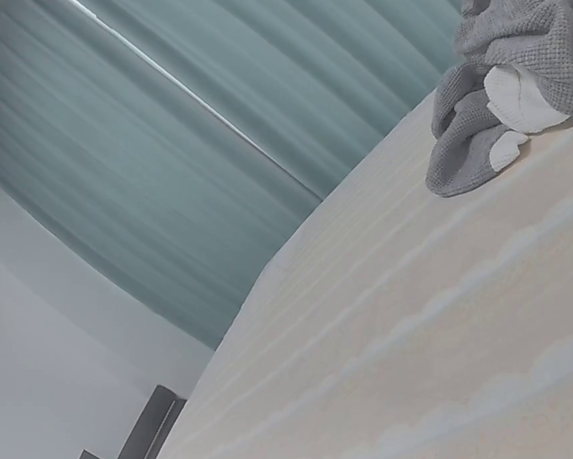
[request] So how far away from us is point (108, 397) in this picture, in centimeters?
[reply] ~228 cm
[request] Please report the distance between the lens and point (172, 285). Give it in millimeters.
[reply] ~2406 mm
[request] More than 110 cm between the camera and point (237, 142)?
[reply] Yes
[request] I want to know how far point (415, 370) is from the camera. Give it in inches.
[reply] ~6 in
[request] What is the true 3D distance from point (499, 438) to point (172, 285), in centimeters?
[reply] ~249 cm
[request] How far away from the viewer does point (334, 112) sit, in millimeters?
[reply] ~1490 mm
